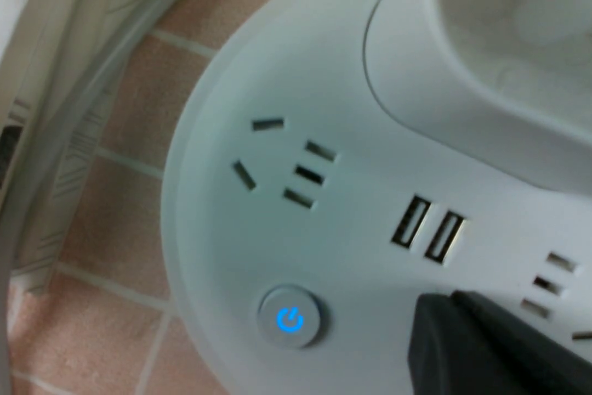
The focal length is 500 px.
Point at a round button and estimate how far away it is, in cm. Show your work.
Position in the image: (290, 314)
Opposite edges: (258, 317), (320, 317)
Span in the image = 320 − 258 = 62 px
Actual span ≈ 1.5 cm
Depth = focal length × actual span ÷ span in the image = 500 × 1.5 ÷ 62 = 12.1 cm
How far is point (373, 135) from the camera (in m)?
0.116
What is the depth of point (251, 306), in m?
0.124
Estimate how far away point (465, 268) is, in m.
0.119
